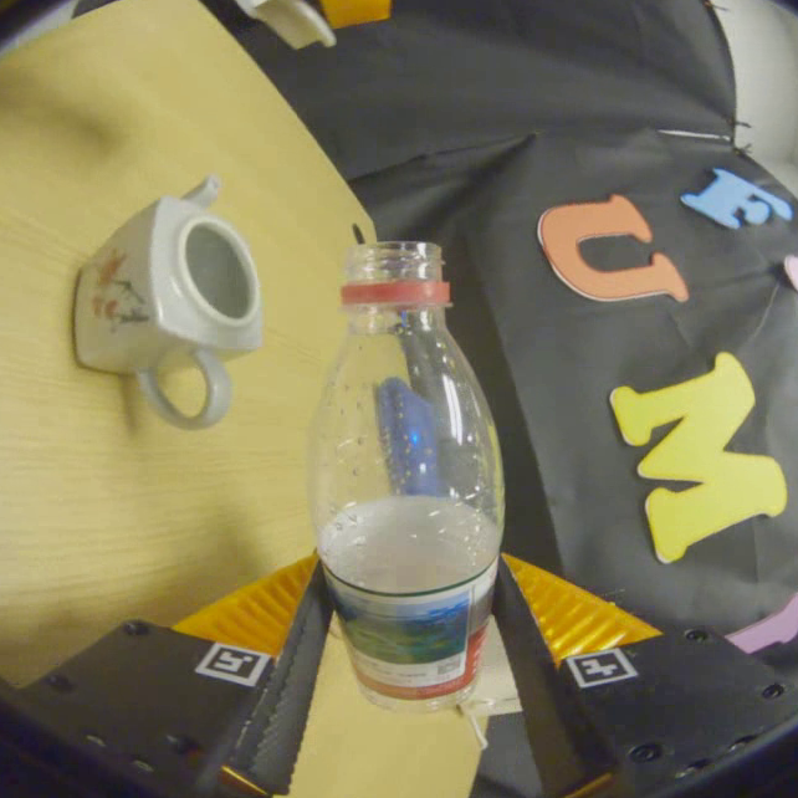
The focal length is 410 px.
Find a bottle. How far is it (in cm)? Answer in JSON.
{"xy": [402, 484], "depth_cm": 9.8}
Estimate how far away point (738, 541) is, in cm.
51.0
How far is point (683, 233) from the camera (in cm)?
60.6
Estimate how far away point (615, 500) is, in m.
0.616
